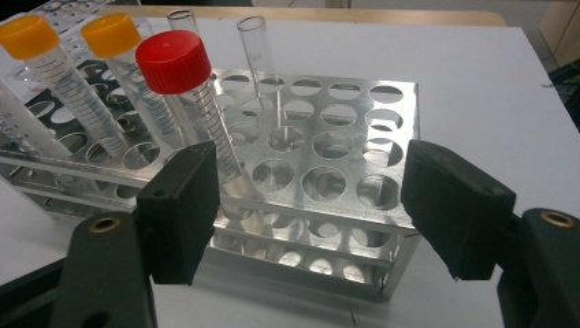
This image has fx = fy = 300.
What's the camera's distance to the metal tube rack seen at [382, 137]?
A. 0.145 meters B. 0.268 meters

A.

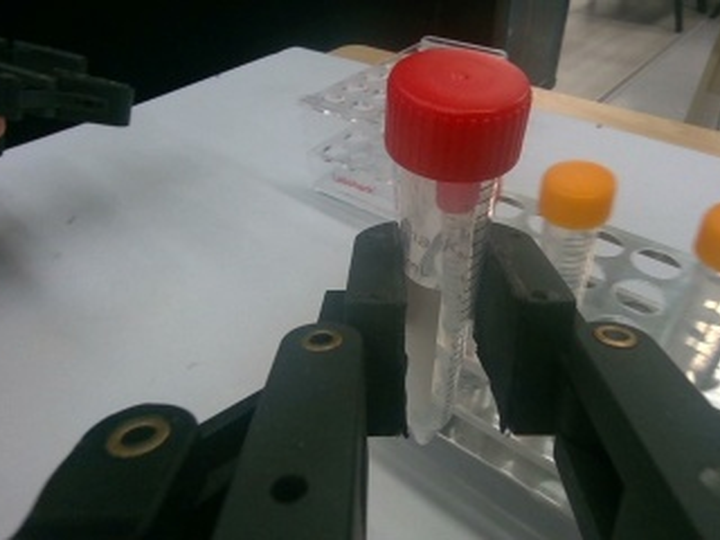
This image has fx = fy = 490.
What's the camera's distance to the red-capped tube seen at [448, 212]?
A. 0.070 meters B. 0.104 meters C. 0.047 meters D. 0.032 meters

A.

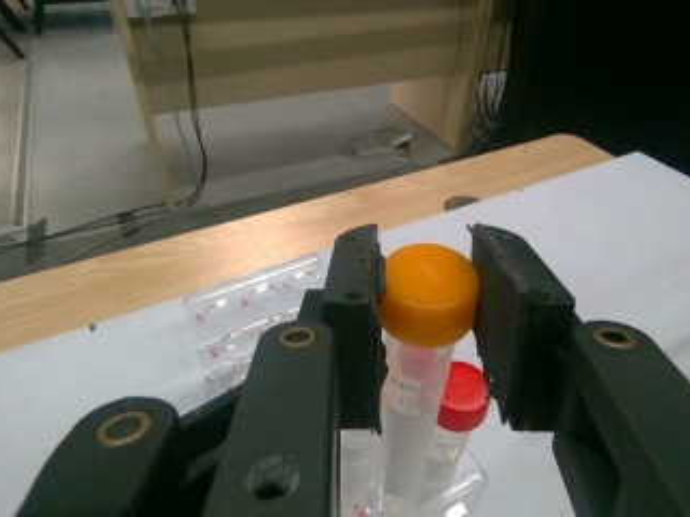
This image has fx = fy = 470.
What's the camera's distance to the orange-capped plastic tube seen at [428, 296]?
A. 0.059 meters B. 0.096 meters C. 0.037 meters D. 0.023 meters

B.

